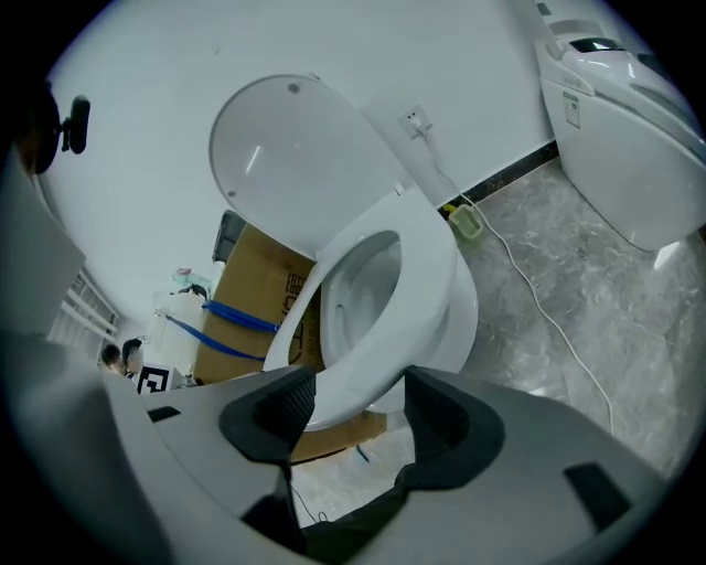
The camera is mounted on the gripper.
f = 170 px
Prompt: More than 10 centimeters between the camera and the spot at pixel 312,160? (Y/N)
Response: Y.

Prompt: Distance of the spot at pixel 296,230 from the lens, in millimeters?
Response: 410 millimeters.

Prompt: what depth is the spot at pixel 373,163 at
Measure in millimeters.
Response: 282 millimeters.

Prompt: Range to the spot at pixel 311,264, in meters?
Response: 0.64 meters.

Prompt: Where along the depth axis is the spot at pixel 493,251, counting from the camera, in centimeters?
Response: 50 centimeters.

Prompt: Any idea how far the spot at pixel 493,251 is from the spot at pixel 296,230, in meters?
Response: 0.67 meters.

